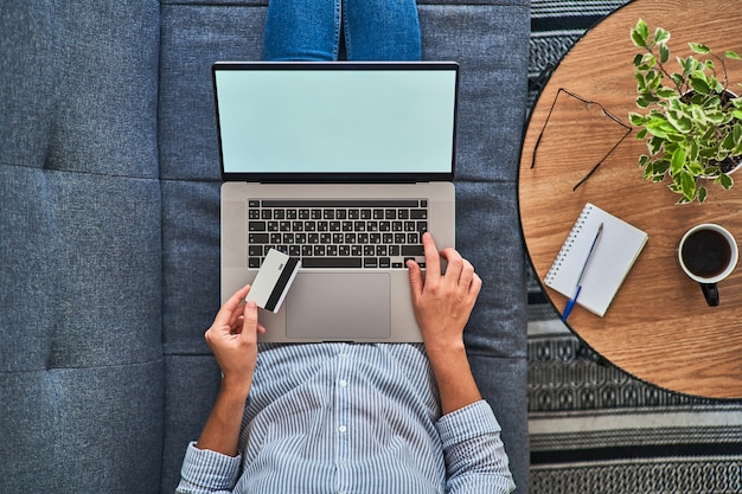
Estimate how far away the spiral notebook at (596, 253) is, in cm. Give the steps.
Opposite edges: (616, 216), (569, 301)
Physical size across the view: about 17.9 cm
Size in pixels = sqrt((616 - 569)^2 + (301 - 216)^2) = 97 px
Focal length: about 600 px
Depth = focal length * physical size / size in pixels = 600 * 17.9 / 97 = 110.7 cm
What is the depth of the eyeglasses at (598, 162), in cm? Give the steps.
Opposite edges: (611, 113), (572, 190)
Physical size across the view: about 16.2 cm
Size in pixels = sqrt((611 - 572)^2 + (190 - 113)^2) = 86 px
Depth = focal length * physical size / size in pixels = 600 * 16.2 / 86 = 113.0 cm
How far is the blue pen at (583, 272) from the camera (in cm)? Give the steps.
Opposite edges: (603, 226), (563, 321)
Physical size across the view: about 19.1 cm
Size in pixels = sqrt((603 - 563)^2 + (321 - 226)^2) = 103 px
Depth = focal length * physical size / size in pixels = 600 * 19.1 / 103 = 111.3 cm
